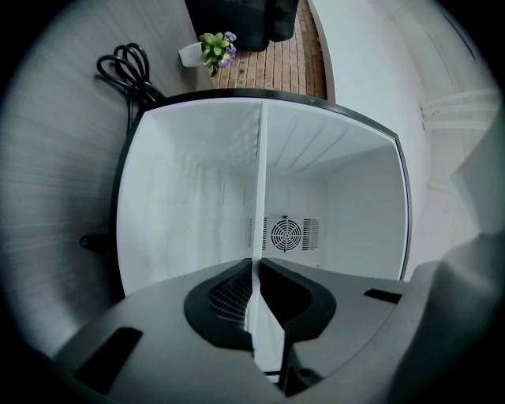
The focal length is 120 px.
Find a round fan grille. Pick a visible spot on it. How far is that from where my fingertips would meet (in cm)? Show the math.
Where the fingertips would meet: pixel (261, 255), depth ≈ 11.0 cm
Round fan grille: pixel (286, 234), depth ≈ 30.0 cm
Forward = object depth − fingertip depth = 30.0 − 11.0 = 19.0 cm
Right of the fingertips ≈ 7.8 cm
Down from the fingertips ≈ 3.5 cm
Total distance = √(forward² + right² + down²) = √(19.0² + 7.8² + 3.5²) = 20.8 cm
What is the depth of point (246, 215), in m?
0.306
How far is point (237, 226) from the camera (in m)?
0.302
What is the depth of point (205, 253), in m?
0.287
